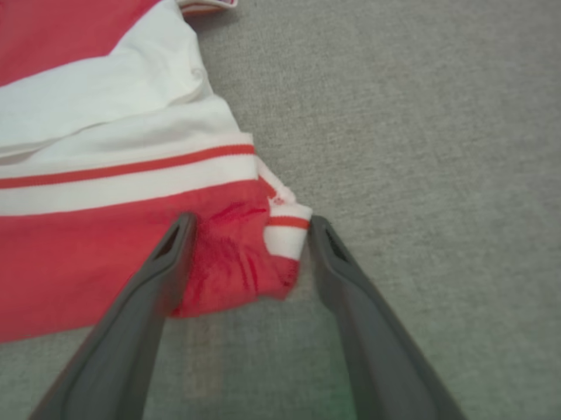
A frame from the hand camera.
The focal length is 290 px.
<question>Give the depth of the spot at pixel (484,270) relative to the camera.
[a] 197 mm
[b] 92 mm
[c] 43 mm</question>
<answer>b</answer>
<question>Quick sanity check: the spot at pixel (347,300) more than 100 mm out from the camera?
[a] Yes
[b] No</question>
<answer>b</answer>
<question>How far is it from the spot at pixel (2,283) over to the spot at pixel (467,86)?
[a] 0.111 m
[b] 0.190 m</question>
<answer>b</answer>
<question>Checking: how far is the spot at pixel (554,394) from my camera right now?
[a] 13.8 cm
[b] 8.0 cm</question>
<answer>b</answer>
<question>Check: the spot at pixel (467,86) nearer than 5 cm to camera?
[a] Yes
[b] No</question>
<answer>b</answer>
